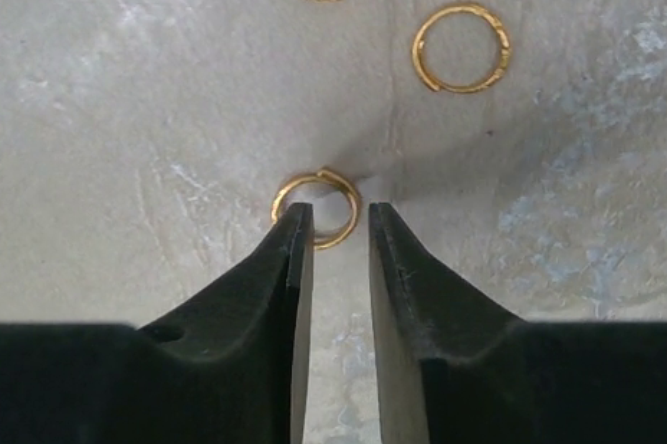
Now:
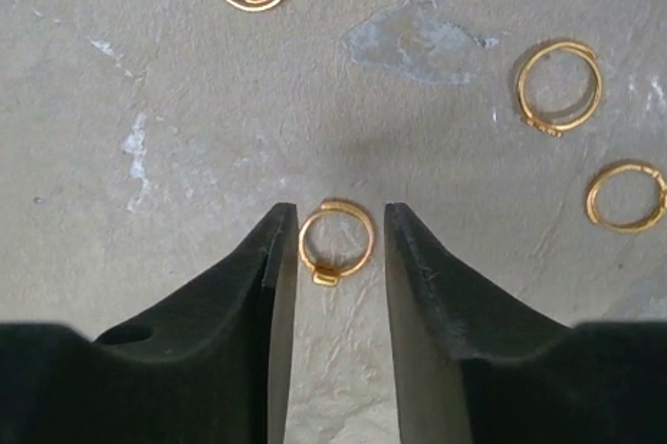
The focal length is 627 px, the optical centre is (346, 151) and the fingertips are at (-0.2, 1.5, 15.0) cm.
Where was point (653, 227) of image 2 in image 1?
[506, 76]
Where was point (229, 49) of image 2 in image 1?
out of view
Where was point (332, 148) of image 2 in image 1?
[126, 88]
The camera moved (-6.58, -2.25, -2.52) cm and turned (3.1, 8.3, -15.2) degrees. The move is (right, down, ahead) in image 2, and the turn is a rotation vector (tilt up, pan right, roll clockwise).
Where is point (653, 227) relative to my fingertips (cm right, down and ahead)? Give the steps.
Match in image 1: (506, 76)
Lens distortion: small
With the camera's turn undone = (506, 76) rotated by (-3.1, -8.3, 15.2) degrees = (422, 143)
Disparity in x = 422 - 653 = -231 px
Pixels from centre = 422 - 346 = 76 px
Depth = (focal length · move right - pixels from centre · move ahead) / disparity = (627 · (-6.58) - 76 · (-2.52)) / (-231) = (-4125.66 - (-191.52)) / (-231) = -3934.14 / (-231) = 17.0 cm
Right of the camera = (x - centre x) · depth / focal length = (653 - 346) · 17.0 / 627 = 8.3 cm
Down from the camera = (y - centre y) · depth / focal length = (227 - 151) · 17.0 / 627 = 2.1 cm
From the fingertips = (right, down, depth) - fingertips = (8.3, 2.1, 17.0) - (-0.2, 1.5, 15.0) = (8.5, 0.6, 2.0) cm
If I closed now, would that point be between the fingertips? no
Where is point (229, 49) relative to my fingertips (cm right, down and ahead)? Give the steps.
Match in image 1: out of view, so can't triangulate
Depth ≈ 16.0 cm
Right of the camera = (x - centre x) · depth / focal length = (229 - 346) · 16.0 / 627 = -3.0 cm
Down from the camera = (y - centre y) · depth / focal length = (49 - 151) · 16.0 / 627 = -2.6 cm
From the fingertips = (right, down, depth) - fingertips = (-3.0, -2.6, 16.0) - (-0.2, 1.5, 15.0) = (-2.8, -4.1, 1.0) cm
If I closed now, would that point be between the fingertips? no
